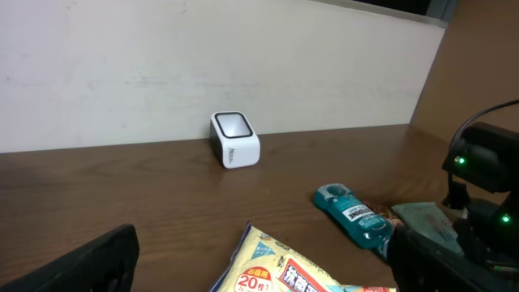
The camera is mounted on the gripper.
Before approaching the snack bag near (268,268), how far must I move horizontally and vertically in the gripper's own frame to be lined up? right by 0.008 meters; down by 0.179 meters
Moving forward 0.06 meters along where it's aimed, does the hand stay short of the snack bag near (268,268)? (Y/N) Y
